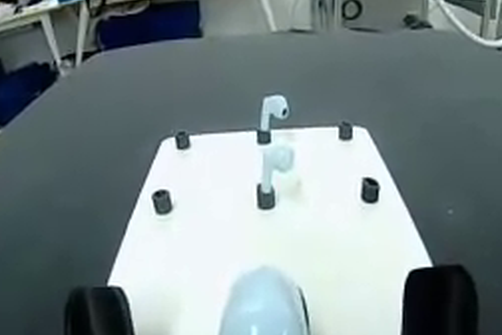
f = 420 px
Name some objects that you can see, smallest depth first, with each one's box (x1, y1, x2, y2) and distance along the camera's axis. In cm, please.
1. light blue earbud: [259, 146, 295, 193], 22.6 cm
2. light blue earbud: [259, 94, 289, 132], 29.0 cm
3. blue plastic bin: [98, 0, 203, 50], 256.2 cm

